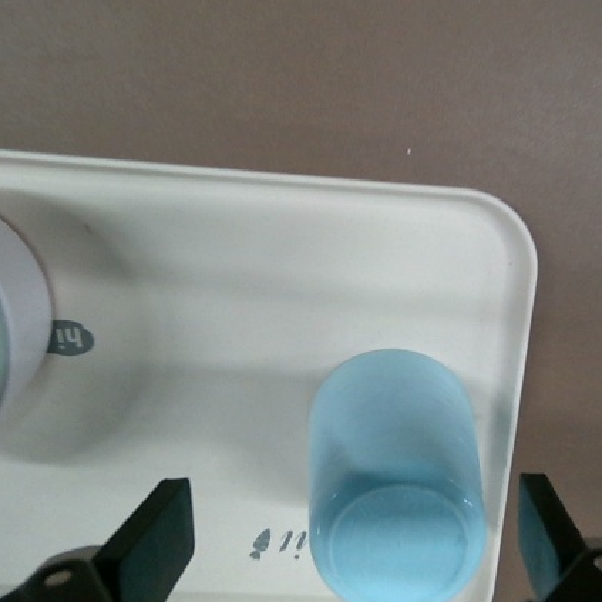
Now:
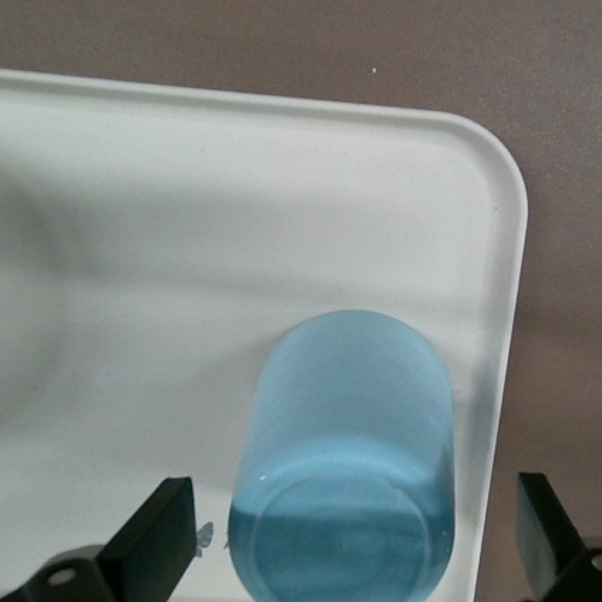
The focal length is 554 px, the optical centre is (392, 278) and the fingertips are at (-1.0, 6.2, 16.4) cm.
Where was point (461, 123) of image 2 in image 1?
[481, 197]
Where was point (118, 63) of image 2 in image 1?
[198, 151]
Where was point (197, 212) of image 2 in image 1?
[261, 269]
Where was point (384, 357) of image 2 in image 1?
[423, 391]
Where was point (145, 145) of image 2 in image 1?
[219, 216]
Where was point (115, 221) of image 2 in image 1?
[193, 277]
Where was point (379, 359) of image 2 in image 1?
[418, 393]
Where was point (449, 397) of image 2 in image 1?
[473, 421]
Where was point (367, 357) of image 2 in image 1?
[409, 392]
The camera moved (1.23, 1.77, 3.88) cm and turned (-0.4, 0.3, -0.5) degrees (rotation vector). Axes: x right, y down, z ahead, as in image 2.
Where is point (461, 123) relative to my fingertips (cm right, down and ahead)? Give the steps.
Match in image 1: (481, 197)
Lens distortion: small
Without the rotation = (481, 197) rotated by (0.4, -0.3, 0.5) degrees = (479, 194)
Disparity in y = 194 - 123 = 71 px
Pixels from centre = 194 - 278 = -84 px
Depth = (focal length * move down - pixels from centre * move ahead) / disparity = (554 * 1.77 - (-84) * 3.88) / 71 = (980.58 - (-325.92)) / 71 = 1306.5 / 71 = 18.4 cm
Right of the camera = (x - centre x) * depth / focal length = (461 - 392) * 18.4 / 554 = 2.3 cm
Down from the camera = (y - centre y) * depth / focal length = (123 - 278) * 18.4 / 554 = -5.1 cm
From the fingertips = (right, down, depth) - fingertips = (2.3, -5.1, 18.4) - (-1.0, 6.2, 16.4) = (3.3, -11.3, 2.0) cm
Is that point where the fingertips would close? no
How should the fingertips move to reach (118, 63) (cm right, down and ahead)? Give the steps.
Match in image 1: (198, 151)
Lens distortion: small
Without the rotation = (198, 151) rotated by (0.4, -0.3, 0.5) degrees = (196, 145)
Disparity in y = 145 - 63 = 82 px
Pixels from centre = 145 - 278 = -133 px
Depth = (focal length * move down - pixels from centre * move ahead) / disparity = (554 * 1.77 - (-133) * 3.88) / 82 = (980.58 - (-516.04)) / 82 = 1496.62 / 82 = 18.3 cm
Right of the camera: about -9.2 cm
Down from the camera: about -7.2 cm
From the fingertips = (right, down, depth) - fingertips = (-9.2, -7.2, 18.3) - (-1.0, 6.2, 16.4) = (-8.2, -13.4, 1.9) cm
Is that point where the fingertips would close? no
